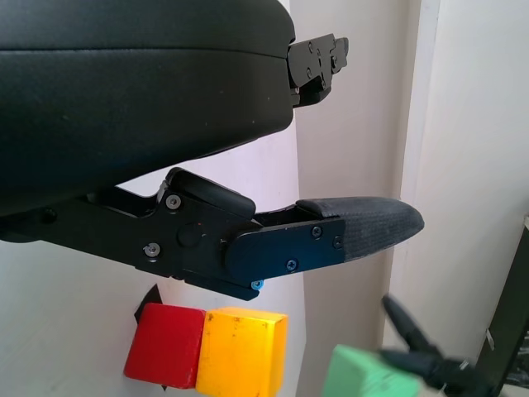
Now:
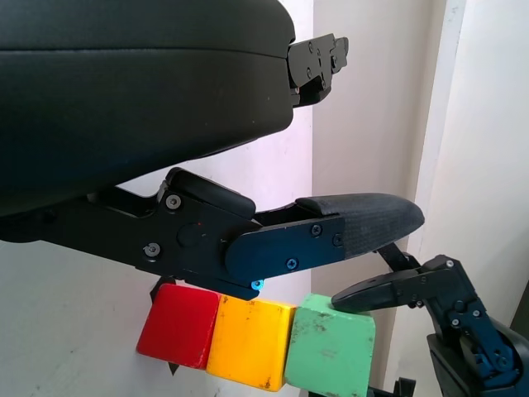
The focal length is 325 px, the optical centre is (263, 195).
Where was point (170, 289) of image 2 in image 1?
[155, 309]
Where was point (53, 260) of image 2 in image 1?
[28, 297]
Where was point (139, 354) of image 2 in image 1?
[126, 377]
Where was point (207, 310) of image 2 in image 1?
[192, 329]
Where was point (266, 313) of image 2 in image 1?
[251, 329]
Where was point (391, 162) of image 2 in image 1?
[375, 158]
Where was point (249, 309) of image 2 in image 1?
[234, 326]
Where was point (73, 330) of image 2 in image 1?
[54, 364]
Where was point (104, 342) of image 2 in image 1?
[89, 371]
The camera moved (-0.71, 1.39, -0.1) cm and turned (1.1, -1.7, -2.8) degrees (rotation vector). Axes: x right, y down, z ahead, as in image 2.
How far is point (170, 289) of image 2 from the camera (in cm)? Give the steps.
In image 1: (155, 309)
Lens distortion: small
With the camera's turn undone = (155, 309) rotated by (-1.1, 1.7, 2.8) degrees = (159, 310)
Disparity in y = 310 - 289 = 21 px
Pixels from centre = 310 - 195 = 115 px
Depth = (focal length * move down - pixels from centre * move ahead) / disparity = (325 * 1.39 - 115 * (-0.1)) / 21 = (451.75 - (-11.5)) / 21 = 463.25 / 21 = 22.1 cm
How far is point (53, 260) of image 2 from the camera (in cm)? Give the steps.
In image 1: (28, 297)
Lens distortion: small
With the camera's turn undone = (28, 297) rotated by (-1.1, 1.7, 2.8) degrees = (36, 290)
Disparity in y = 290 - 260 = 30 px
Pixels from centre = 290 - 195 = 95 px
Depth = (focal length * move down - pixels from centre * move ahead) / disparity = (325 * 1.39 - 95 * (-0.1)) / 30 = (451.75 - (-9.5)) / 30 = 461.25 / 30 = 15.4 cm
